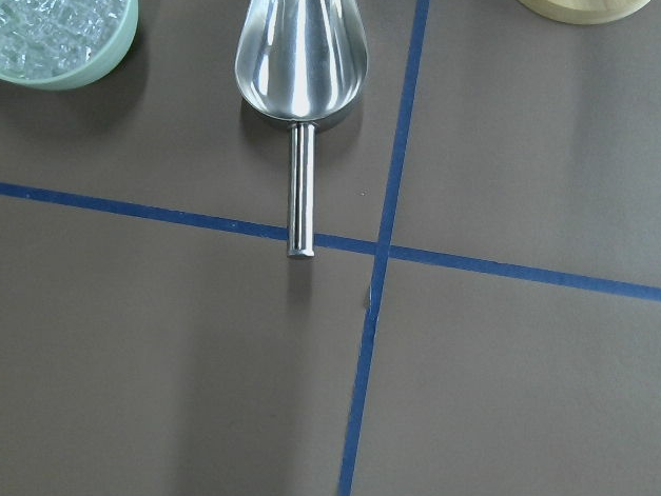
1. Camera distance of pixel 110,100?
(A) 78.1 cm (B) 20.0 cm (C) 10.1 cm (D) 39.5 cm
(D) 39.5 cm
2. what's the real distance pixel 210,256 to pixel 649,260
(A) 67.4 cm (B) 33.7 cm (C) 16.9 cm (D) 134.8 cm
(B) 33.7 cm
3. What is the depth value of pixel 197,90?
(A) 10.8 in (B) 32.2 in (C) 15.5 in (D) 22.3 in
(C) 15.5 in
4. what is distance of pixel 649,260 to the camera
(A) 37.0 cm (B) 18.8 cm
(A) 37.0 cm
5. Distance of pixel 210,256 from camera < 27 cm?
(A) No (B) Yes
(A) No
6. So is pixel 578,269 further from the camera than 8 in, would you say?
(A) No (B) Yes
(B) Yes
